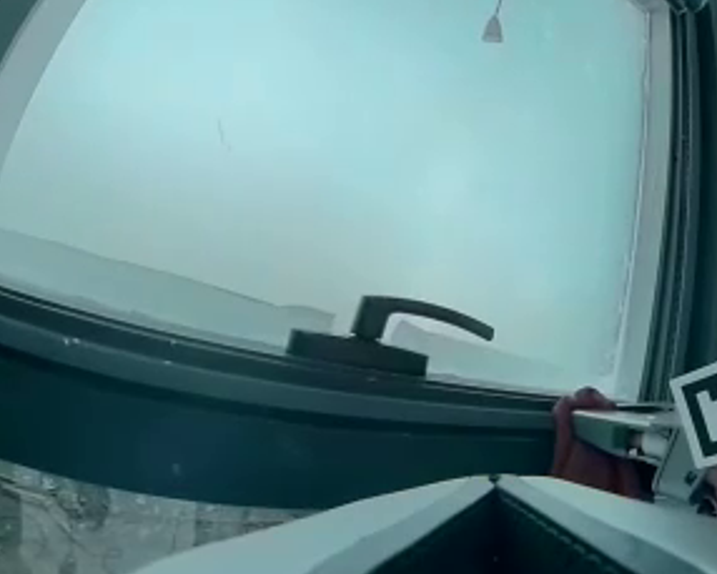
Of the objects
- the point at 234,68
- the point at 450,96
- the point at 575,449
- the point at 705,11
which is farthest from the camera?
the point at 705,11

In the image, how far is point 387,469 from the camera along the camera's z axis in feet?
0.926

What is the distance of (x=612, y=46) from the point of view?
46.4cm

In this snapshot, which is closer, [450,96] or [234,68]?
[234,68]

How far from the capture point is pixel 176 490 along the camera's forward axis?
0.797 ft

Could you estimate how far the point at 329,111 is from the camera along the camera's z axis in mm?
346

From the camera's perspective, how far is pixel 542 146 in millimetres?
414

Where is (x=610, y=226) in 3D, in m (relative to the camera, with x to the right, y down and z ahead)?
(0.346, -0.090, 0.448)

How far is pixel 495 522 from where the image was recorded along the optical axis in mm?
89

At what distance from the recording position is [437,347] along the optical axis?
1.212ft

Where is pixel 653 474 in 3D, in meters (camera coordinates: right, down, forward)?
(0.226, 0.157, 0.222)

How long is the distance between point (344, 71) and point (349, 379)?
28.4 cm

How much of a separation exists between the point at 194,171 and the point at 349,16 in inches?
8.52

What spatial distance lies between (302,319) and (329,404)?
9.1cm

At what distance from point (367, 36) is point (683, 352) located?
21.41 inches

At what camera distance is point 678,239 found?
39.9 centimetres

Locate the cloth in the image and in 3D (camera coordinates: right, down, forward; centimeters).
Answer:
(570, 457), at (18.5, 16.0, 28.9)

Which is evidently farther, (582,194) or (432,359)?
(582,194)
